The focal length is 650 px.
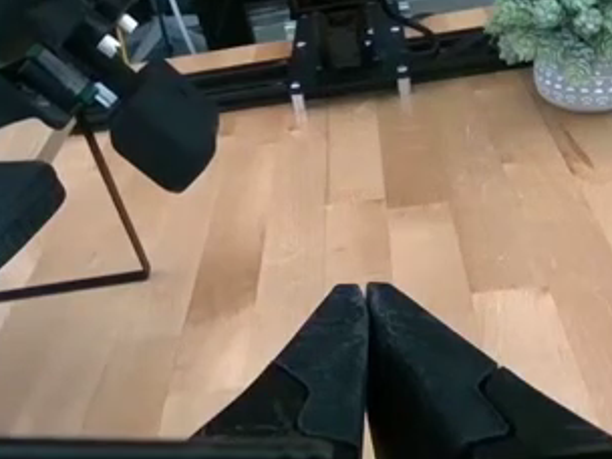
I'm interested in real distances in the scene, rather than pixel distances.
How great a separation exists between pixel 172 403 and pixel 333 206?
20.2 centimetres

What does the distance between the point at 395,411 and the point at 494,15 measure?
52.4cm

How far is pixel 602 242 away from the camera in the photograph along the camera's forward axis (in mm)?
425

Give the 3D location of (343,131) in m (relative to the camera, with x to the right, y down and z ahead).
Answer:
(0.035, -0.091, 0.604)

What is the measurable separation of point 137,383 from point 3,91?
0.222 meters

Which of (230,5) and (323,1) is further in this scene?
(230,5)

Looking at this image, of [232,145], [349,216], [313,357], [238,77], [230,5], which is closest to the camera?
[313,357]

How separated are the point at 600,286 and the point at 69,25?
1.105 ft

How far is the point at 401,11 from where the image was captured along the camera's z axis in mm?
744

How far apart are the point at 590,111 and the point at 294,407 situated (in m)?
0.554

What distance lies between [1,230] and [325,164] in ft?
1.136

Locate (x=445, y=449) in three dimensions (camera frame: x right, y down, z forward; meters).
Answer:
(0.013, 0.021, 0.062)

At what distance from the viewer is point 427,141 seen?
561 mm

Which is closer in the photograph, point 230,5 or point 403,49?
point 403,49

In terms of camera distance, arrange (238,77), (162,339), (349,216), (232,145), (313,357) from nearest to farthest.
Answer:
1. (313,357)
2. (162,339)
3. (349,216)
4. (232,145)
5. (238,77)

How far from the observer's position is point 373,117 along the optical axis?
614 millimetres

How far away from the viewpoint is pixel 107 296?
47.5 centimetres

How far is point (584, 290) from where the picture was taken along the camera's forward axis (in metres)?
0.396

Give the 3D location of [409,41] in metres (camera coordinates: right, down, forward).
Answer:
(0.110, -0.200, 0.683)

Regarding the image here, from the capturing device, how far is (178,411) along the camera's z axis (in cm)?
38.0

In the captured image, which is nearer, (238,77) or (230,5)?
(238,77)

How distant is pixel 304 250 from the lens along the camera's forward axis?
0.476 metres

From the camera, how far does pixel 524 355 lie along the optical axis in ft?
1.201
